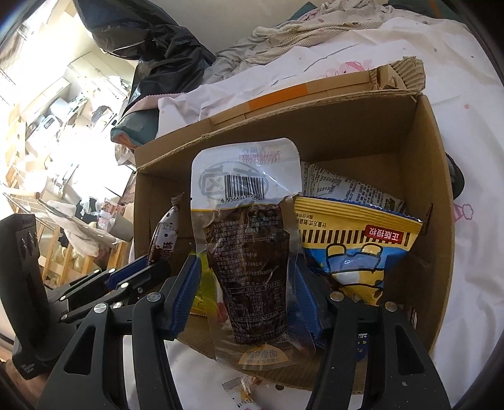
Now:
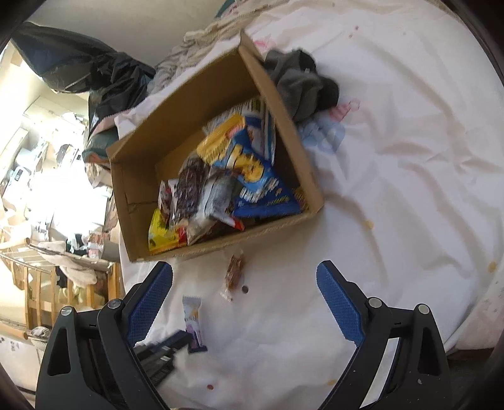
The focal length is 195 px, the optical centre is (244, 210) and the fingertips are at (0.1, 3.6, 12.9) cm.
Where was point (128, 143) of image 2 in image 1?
[167, 159]
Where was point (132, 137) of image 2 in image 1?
[175, 153]
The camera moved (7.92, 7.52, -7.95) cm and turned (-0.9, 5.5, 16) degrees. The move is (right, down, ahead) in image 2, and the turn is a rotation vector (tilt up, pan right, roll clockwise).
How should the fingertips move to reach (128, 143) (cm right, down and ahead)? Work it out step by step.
Match in image 1: (167, 159)
Lens distortion: too large to triangulate
Depth by eye ≈ 25.6 cm
Right of the camera ≈ -18.4 cm
Down from the camera ≈ -10.5 cm
From the fingertips = (right, down, depth) − fingertips = (-18.4, -10.5, 25.6) − (0.1, 3.6, 12.9) = (-18.5, -14.1, 12.7) cm
Between the fingers? no
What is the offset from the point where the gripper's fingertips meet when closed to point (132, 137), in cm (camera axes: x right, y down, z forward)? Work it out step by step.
Match in image 1: (175, 153)
Lens distortion: too large to triangulate
Depth by eye ≈ 24.4 cm
Right of the camera ≈ -17.0 cm
Down from the camera ≈ -11.0 cm
From the fingertips = (right, down, depth) − fingertips = (-17.0, -11.0, 24.4) − (0.1, 3.6, 12.9) = (-17.1, -14.6, 11.5) cm
Between the fingers? no
